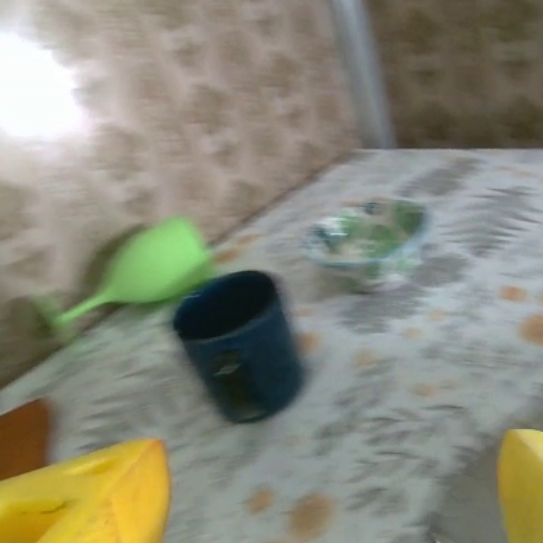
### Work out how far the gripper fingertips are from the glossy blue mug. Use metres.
About 0.277m.

